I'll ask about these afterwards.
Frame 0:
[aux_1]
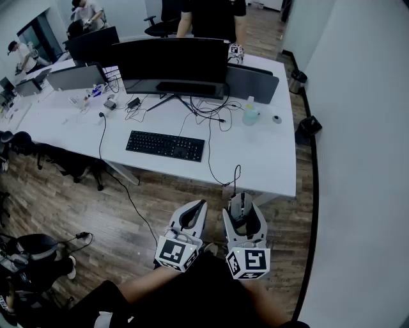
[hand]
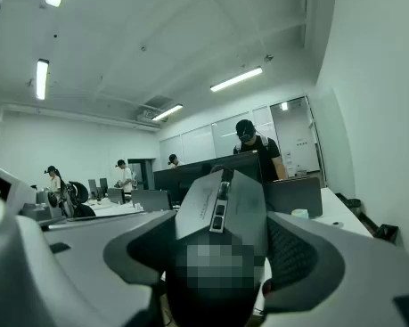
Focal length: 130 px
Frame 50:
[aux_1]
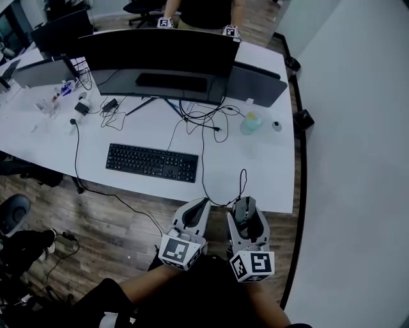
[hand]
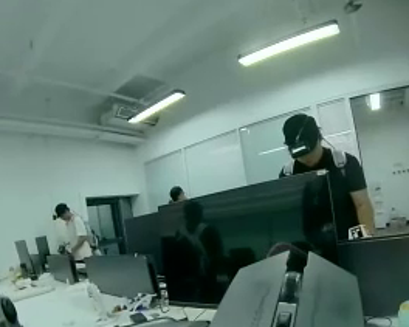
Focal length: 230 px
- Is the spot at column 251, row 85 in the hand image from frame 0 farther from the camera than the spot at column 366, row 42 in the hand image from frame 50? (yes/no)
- yes
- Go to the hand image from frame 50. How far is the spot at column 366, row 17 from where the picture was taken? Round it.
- approximately 2.4 m
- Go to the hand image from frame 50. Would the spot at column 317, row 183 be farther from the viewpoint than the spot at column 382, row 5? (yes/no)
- no
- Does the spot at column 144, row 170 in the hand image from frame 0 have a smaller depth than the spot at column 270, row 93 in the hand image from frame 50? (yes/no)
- no
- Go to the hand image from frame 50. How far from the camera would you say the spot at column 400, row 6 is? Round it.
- approximately 2.1 m
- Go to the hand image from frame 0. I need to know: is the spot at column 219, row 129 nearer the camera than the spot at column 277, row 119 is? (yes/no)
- no
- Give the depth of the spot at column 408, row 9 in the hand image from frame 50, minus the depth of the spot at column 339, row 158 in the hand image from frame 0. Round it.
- 0.4 m
